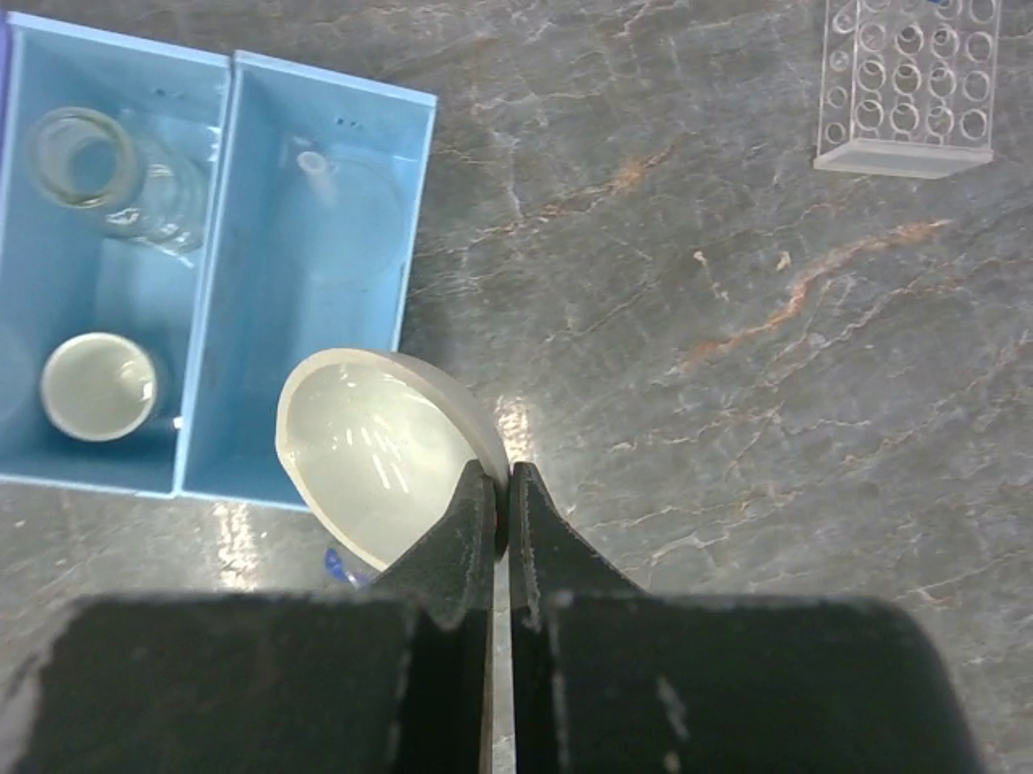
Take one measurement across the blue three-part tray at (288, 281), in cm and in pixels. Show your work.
True span ~ 16.5 cm
Edges: (150, 494), (221, 56)
Apparent span = sqrt((221 - 150)**2 + (494 - 56)**2) = 444 px
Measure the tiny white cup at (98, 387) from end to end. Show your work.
True span ~ 4.6 cm
Edges: (41, 387), (158, 387)
Apparent span = 158 - 41 = 117 px
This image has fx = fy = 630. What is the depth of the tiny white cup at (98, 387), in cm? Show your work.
Distance = focal length * true span / apparent span = 630 * 4.6 / 117 = 24.8 cm
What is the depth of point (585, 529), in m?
0.34
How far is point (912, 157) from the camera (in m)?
0.32
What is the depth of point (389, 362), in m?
0.14
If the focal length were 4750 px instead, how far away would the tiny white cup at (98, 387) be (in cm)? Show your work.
Distance = focal length * true span / apparent span = 4750 * 4.6 / 117 = 186.8 cm
